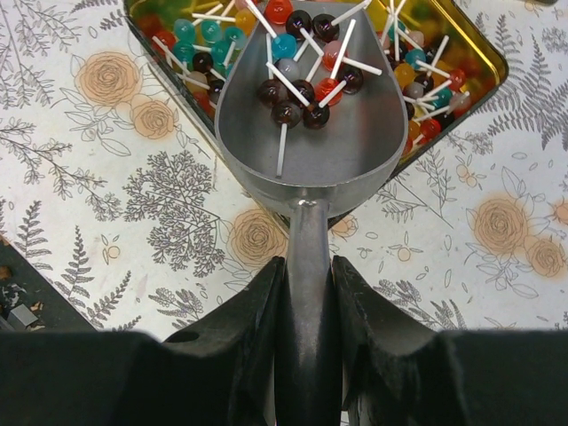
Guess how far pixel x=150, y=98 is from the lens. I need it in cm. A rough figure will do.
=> 27 centimetres from the camera.
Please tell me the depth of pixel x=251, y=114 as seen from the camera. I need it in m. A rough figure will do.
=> It's roughly 0.19 metres from the lens.
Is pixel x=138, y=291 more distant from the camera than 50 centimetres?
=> nope
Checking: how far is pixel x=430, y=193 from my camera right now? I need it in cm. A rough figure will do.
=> 27 centimetres.
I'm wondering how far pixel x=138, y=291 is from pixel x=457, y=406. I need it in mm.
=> The distance is about 237 millimetres.
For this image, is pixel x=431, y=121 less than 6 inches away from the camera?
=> nope
